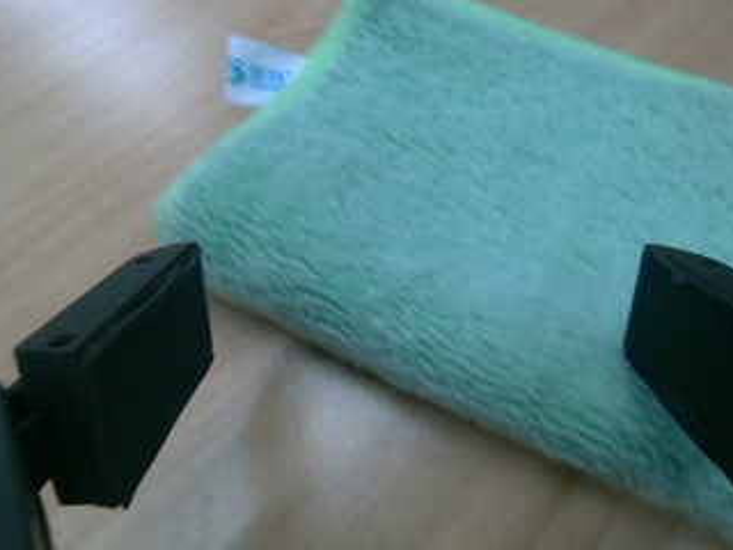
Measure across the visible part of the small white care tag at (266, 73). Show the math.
Actual size ≈ 2.4 cm
Edge pixels: (227, 70), (293, 76)
Size in pixels = √((293 - 227)² + (76 - 70)²) = 66 px
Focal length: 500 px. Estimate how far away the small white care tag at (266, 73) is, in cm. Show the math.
Depth = focal length · actual size / size in pixels = 500 · 2.4 / 66 = 18.2 cm
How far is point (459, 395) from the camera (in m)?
0.12
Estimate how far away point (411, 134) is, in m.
0.15
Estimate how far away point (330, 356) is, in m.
0.13
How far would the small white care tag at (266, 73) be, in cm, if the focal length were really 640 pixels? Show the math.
Depth = focal length · actual size / size in pixels = 640 · 2.4 / 66 = 23.3 cm
